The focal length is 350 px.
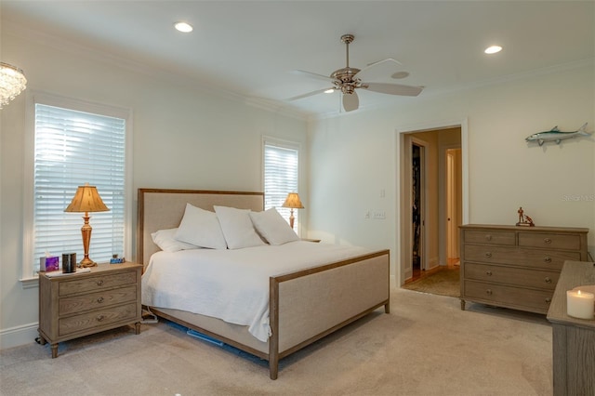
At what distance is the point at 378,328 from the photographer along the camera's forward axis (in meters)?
3.38

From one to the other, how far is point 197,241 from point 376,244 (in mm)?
2708

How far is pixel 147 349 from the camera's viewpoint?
2.91 metres

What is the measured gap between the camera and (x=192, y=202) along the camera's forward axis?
4.14 meters

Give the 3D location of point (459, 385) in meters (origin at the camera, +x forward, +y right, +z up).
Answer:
(2.34, 1.08, -1.25)

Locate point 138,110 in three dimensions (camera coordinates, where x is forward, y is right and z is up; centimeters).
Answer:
(379, -171, 95)

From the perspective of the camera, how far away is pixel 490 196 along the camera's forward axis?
4203 millimetres

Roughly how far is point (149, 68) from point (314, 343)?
10.8ft

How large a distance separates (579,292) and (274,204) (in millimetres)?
4354

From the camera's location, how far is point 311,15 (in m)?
2.74

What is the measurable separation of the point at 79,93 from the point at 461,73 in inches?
157

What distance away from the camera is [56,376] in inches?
97.0

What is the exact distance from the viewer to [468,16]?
8.99 feet

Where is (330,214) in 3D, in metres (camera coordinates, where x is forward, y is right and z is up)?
(5.73, 0.54, -0.27)

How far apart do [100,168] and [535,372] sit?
4.08 meters

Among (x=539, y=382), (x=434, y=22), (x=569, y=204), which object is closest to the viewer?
(x=539, y=382)

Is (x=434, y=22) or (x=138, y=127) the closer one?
(x=434, y=22)

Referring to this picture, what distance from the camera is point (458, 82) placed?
13.9ft

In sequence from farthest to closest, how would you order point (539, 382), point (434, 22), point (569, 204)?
point (569, 204), point (434, 22), point (539, 382)

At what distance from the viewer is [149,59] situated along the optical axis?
3.64 metres

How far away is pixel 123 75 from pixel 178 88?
64 centimetres

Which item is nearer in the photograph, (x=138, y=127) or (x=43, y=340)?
(x=43, y=340)
